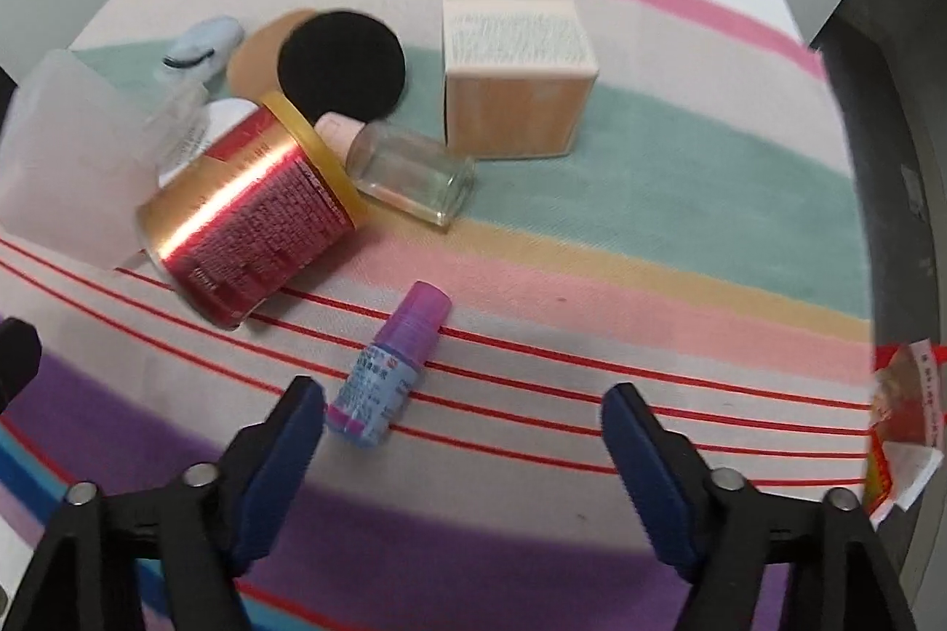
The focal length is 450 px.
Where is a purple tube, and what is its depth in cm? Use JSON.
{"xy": [373, 395], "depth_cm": 13.1}
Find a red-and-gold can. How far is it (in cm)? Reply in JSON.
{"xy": [268, 195], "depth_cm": 11.8}
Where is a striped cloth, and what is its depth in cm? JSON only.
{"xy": [462, 585], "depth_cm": 12.6}
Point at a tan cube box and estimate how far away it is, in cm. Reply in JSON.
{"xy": [518, 57], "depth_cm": 13.3}
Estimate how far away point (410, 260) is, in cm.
16.4
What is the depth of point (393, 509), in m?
0.135
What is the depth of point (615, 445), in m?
0.098
